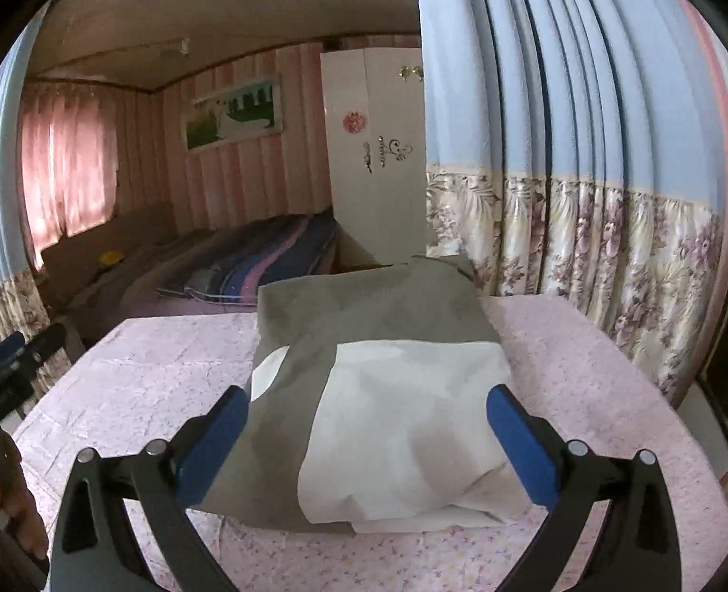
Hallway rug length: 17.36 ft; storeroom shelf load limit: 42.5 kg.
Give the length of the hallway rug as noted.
17.36 ft
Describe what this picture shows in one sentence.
A gripper with blue pads is held around a crumpled grey-green and white fabric item lying on a pale pink patterned surface, with curtains, a bed and a wardrobe behind it.
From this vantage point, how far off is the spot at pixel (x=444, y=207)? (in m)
0.52 m.
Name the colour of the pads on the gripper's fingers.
The pads are blue.
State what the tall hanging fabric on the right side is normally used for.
Covering a window or dividing a room
